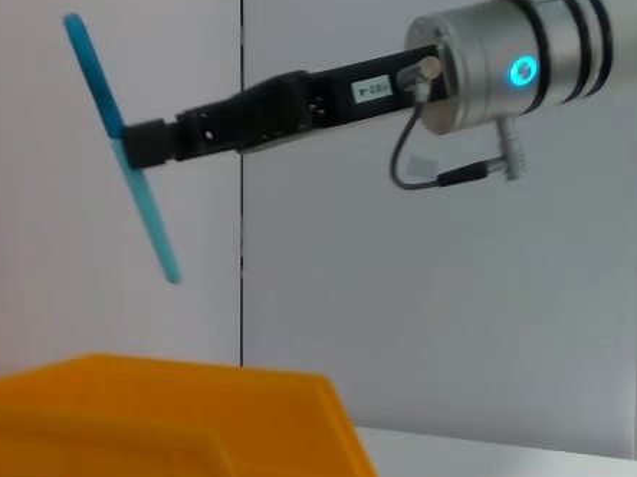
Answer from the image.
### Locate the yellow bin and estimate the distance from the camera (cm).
(147, 451), 43.5cm

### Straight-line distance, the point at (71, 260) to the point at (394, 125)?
35.7cm.

